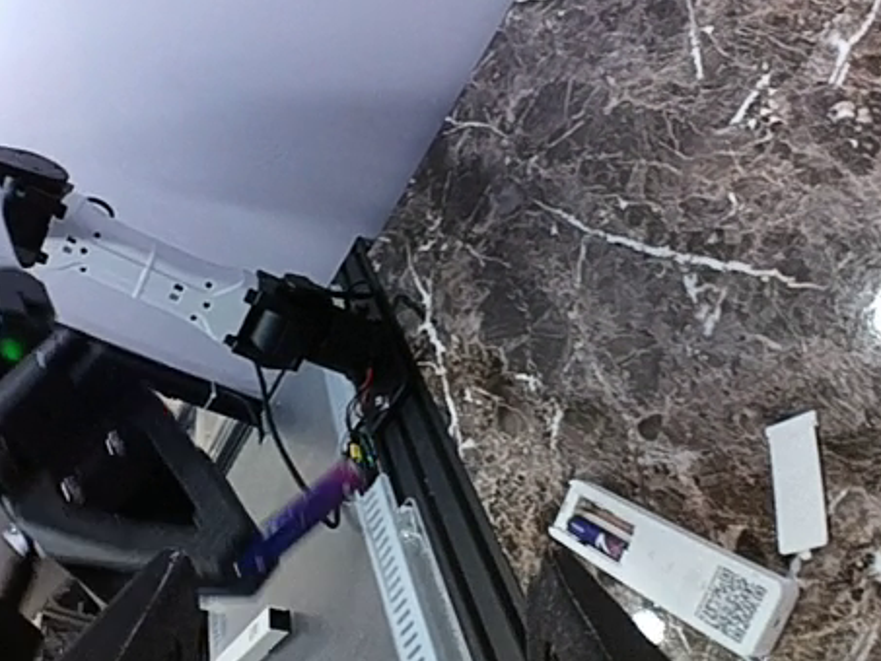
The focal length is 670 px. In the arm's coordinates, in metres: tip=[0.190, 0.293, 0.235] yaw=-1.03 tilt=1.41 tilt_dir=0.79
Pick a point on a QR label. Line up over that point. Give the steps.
QR label: at (734, 599)
Where the gripper would land: (878, 613)
Offset right in the image ≈ -0.052 m
Offset up in the image ≈ 0.030 m
Image right, in the arm's axes = (cos(yaw), sin(yaw)) = (cos(-1.03), sin(-1.03)) = (0.515, -0.857)
Image up, in the arm's axes = (-sin(yaw), cos(yaw)) = (0.857, 0.515)
Move = offset right × image right + offset up × image up = -0.052 × (0.515, -0.857) + 0.030 × (0.857, 0.515) = (-0.001, 0.060) m
Target = tip + move = (0.190, 0.293) + (-0.001, 0.060) = (0.189, 0.353) m
Length of the move = √((-0.001)² + 0.060²) = 0.060 m
Lined up already (within 0.02 m)? 0.060 ≥ 0.02, so no
